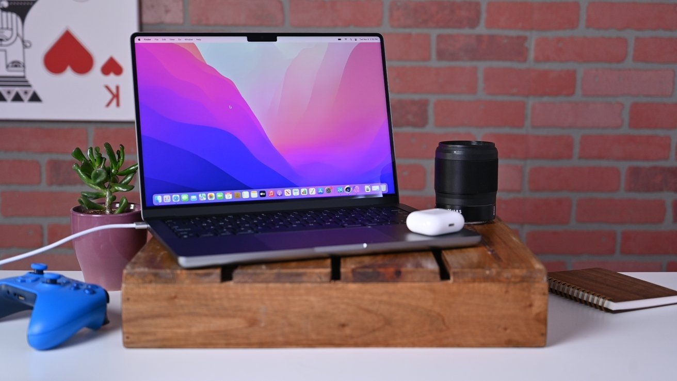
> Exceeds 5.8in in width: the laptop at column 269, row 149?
Yes.
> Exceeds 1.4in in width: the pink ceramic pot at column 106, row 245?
Yes.
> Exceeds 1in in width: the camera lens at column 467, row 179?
Yes.
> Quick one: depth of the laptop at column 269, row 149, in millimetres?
1140
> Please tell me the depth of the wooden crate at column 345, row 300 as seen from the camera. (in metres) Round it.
0.91
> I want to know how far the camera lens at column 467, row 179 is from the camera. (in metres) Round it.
1.08
